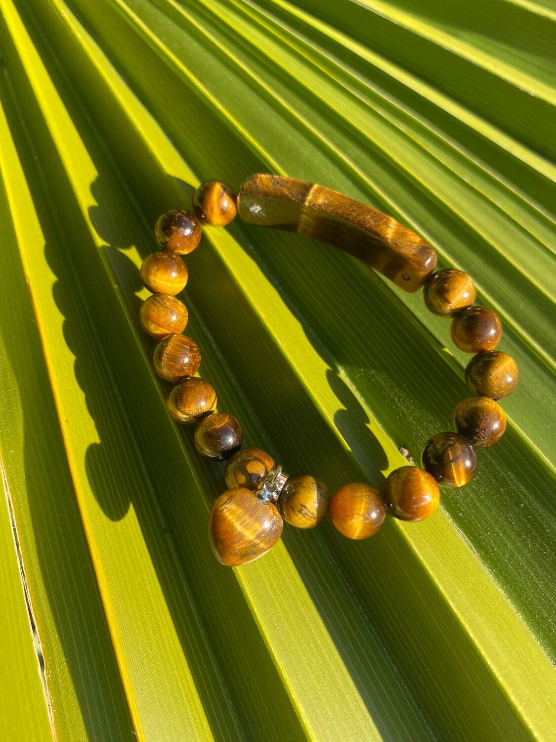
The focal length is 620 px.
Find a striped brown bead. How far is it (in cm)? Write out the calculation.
Location: (242, 527)
Edge pixels: (230, 566), (253, 492)
Span in the image = sqrt((253 - 230)^2 + (566 - 492)^2) = 77 px
Actual span: about 1.2 cm
Distance from the camera = focal length * actual span / span in the image = 620 * 1.2 / 77 = 9.7 cm
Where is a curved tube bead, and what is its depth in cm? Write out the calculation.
Location: (339, 225)
Edge pixels: (242, 184), (435, 265)
Span in the image = sqrt((435 - 242)^2 + (265 - 184)^2) = 209 px
Actual span: about 3.7 cm
Distance from the camera = focal length * actual span / span in the image = 620 * 3.7 / 209 = 11.0 cm
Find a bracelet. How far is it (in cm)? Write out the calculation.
Location: (222, 433)
Edge pixels: (216, 180), (400, 519)
Span in the image = sqrt((400 - 216)^2 + (519 - 180)^2) = 386 px
Actual span: about 6.4 cm
Distance from the camera = focal length * actual span / span in the image = 620 * 6.4 / 386 = 10.3 cm
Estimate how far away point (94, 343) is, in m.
0.112
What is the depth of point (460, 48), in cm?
11.1
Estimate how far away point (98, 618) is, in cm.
9.3
